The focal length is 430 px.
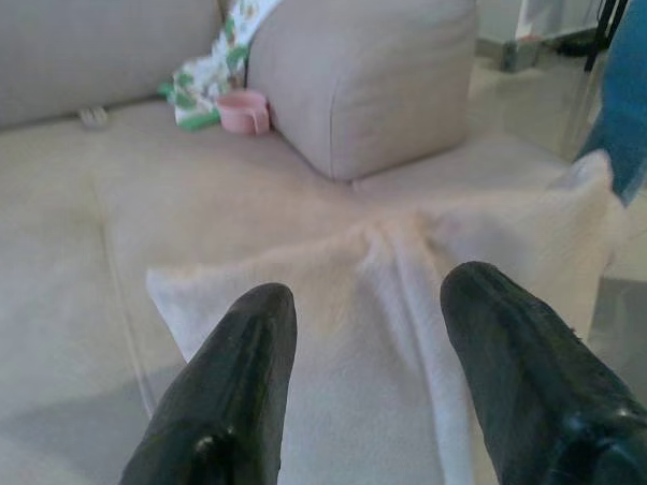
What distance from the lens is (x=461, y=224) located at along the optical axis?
0.142 meters

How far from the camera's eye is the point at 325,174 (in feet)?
1.771

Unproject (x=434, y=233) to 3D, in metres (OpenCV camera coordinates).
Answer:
(0.036, -0.003, 0.142)

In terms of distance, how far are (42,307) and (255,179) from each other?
10.32 inches

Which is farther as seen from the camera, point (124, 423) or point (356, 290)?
point (124, 423)

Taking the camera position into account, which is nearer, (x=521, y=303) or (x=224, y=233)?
(x=521, y=303)

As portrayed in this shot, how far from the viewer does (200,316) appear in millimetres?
157

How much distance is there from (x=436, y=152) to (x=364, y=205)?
148 millimetres

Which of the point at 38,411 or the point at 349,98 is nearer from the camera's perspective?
the point at 38,411

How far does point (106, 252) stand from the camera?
1.485ft

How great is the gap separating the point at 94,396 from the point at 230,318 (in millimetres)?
317

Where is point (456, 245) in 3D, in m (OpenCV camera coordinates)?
(0.043, 0.001, 0.141)

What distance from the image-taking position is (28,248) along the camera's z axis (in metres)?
0.462

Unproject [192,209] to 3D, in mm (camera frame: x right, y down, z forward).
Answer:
(-150, -37, 500)

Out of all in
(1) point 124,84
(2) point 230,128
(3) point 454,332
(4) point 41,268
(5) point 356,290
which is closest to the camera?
(3) point 454,332

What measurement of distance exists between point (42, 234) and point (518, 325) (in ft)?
1.752

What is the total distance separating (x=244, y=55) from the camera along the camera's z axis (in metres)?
0.683

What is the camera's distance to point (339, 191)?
515 millimetres

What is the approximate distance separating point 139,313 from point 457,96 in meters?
0.434

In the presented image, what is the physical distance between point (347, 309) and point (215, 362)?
7.8 centimetres

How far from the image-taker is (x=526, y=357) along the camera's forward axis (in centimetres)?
6.7

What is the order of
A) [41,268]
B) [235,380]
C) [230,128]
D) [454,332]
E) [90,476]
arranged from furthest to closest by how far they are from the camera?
[230,128]
[41,268]
[90,476]
[454,332]
[235,380]

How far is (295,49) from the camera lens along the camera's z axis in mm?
555
